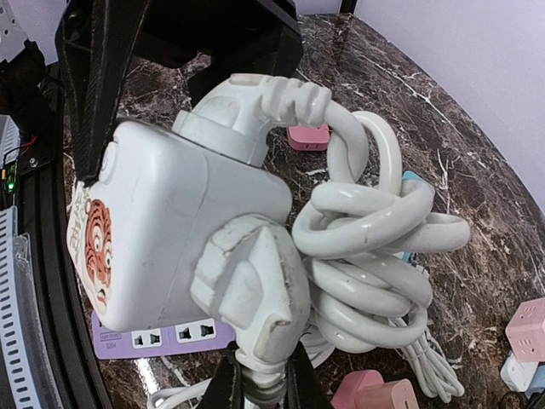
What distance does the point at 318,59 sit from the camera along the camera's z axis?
49.5cm

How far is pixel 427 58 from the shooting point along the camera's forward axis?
0.531 metres

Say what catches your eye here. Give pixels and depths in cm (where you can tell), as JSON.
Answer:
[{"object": "white plug", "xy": [256, 290], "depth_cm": 7.7}, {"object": "cube", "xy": [171, 221], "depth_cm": 6.7}, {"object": "thick white cable", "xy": [375, 256]}]

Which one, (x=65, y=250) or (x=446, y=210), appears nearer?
(x=65, y=250)

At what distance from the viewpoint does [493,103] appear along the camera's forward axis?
43.1cm

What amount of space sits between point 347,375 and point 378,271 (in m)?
0.214

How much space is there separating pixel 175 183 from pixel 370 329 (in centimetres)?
7.3

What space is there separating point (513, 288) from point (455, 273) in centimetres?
11.8

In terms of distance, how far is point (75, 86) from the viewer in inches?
3.22

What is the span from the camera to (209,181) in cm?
7.1

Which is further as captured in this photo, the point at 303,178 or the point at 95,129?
the point at 303,178

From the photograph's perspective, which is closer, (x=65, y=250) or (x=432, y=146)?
(x=65, y=250)

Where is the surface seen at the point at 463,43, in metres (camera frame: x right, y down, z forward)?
(0.406, -0.328, 0.435)

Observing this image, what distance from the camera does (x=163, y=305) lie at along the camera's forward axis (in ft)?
0.247

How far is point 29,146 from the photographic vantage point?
333 millimetres

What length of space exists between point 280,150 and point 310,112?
30.0cm

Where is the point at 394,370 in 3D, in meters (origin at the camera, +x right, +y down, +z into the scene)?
(0.135, 0.171, 0.248)

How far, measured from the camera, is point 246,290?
77mm
